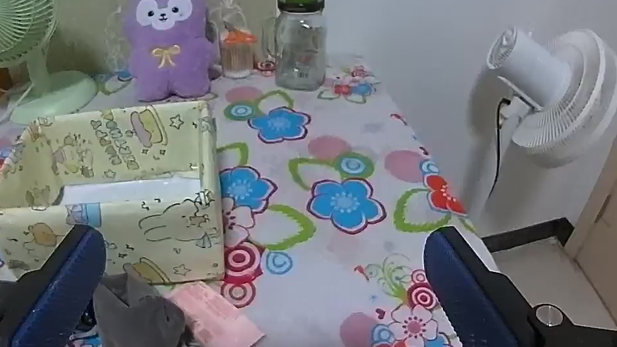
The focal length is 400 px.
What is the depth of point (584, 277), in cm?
97.3
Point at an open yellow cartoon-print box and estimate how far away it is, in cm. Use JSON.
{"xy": [111, 205], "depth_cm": 26.4}
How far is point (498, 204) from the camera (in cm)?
103.4
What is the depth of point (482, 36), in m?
0.752
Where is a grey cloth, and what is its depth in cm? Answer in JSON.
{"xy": [141, 322], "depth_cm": 23.2}
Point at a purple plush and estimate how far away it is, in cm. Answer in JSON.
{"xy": [170, 37], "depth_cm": 59.5}
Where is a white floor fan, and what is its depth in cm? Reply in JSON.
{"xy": [552, 95], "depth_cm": 59.7}
